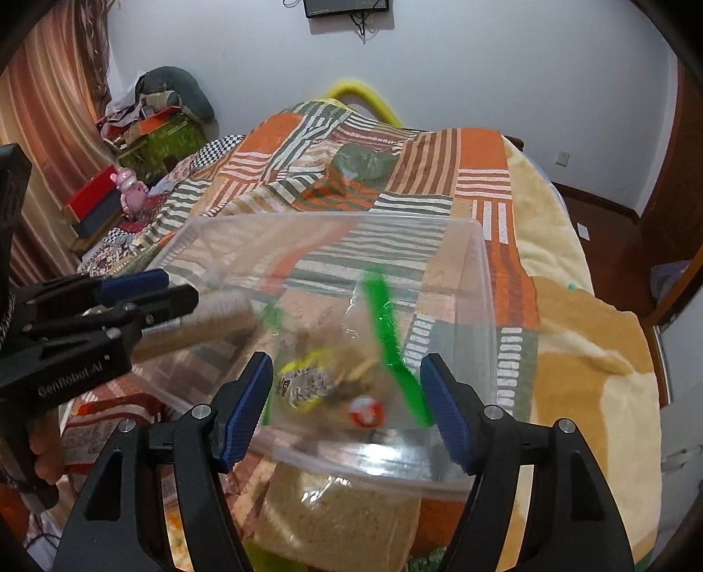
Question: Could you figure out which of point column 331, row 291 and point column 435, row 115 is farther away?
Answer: point column 435, row 115

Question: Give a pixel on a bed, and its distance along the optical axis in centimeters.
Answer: column 571, row 308, 17 centimetres

